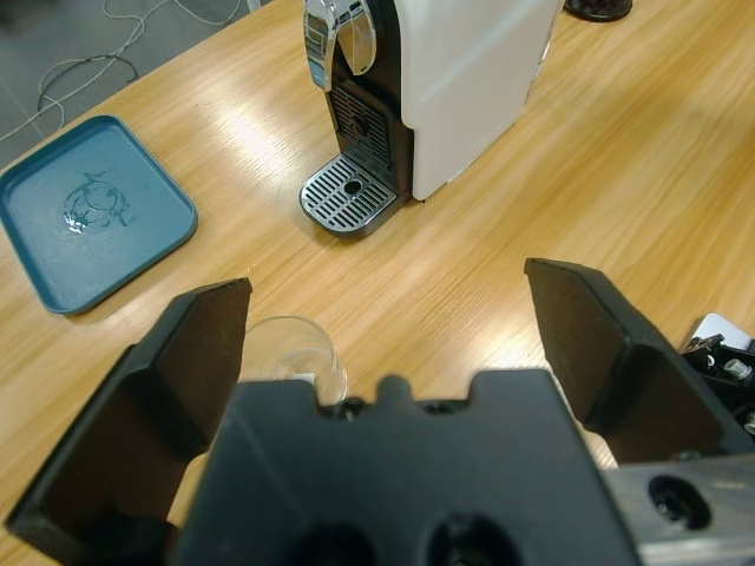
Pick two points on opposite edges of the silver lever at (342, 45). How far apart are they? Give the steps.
Physical span ≈ 4.6 cm
Opposite edges: (306, 45), (375, 45)
Span in the image = 375 − 306 = 69 px
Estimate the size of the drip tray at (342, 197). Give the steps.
Physical span ≈ 8.6 cm
Opposite edges: (314, 175), (379, 224)
Span in the image = √((379 − 314)² + (224 − 175)²) = 81 px
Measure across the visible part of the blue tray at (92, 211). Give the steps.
Physical span ≈ 17.3 cm
Opposite edges: (20, 258), (157, 164)
Span in the image = √((157 − 20)² + (258 − 164)²) = 166 px
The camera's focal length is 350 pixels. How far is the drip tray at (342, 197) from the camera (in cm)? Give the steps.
Distance from the camera = focal length × physical span ÷ span in the image = 350 × 8.6 ÷ 81 = 37.2 cm
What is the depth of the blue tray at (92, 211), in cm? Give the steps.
Distance from the camera = focal length × physical span ÷ span in the image = 350 × 17.3 ÷ 166 = 36.5 cm
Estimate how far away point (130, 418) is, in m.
0.070
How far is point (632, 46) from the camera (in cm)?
46.1
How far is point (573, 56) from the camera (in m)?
0.456
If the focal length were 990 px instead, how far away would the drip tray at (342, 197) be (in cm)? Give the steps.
Distance from the camera = focal length × physical span ÷ span in the image = 990 × 8.6 ÷ 81 = 105.1 cm
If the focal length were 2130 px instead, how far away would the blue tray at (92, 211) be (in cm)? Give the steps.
Distance from the camera = focal length × physical span ÷ span in the image = 2130 × 17.3 ÷ 166 = 222.0 cm
